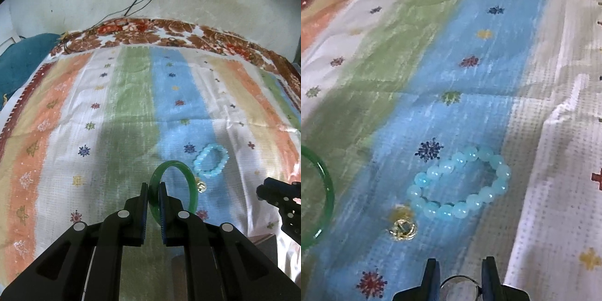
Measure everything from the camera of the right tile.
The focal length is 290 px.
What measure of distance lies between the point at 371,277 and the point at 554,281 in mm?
125

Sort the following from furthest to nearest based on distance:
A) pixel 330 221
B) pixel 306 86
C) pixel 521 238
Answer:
pixel 306 86, pixel 330 221, pixel 521 238

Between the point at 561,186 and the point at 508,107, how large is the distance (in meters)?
0.086

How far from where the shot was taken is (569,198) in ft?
0.616

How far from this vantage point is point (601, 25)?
1.000 ft

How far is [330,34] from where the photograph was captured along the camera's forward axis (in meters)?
0.408

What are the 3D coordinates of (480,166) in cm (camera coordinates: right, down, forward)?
(2.2, 1.2, 21.8)

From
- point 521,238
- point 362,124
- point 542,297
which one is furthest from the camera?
point 362,124

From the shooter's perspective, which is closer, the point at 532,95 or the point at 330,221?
the point at 330,221

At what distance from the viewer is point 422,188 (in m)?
0.219

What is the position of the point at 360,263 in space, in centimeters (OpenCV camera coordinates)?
(-6.7, 8.0, 19.2)

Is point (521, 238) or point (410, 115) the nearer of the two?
point (521, 238)

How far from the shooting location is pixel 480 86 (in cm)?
26.9

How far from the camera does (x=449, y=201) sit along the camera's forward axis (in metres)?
0.208

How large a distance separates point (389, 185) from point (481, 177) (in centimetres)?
7.4

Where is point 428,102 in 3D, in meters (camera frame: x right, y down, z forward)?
(-0.022, -0.046, 0.272)

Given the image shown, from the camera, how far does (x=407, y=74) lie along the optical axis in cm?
30.6

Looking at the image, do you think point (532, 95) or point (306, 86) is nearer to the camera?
point (532, 95)

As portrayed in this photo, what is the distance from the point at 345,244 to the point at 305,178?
3.43 inches

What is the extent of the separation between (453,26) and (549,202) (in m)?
0.257

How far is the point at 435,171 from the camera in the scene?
0.224 meters

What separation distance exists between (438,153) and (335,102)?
150 mm

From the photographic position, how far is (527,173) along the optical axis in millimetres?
206
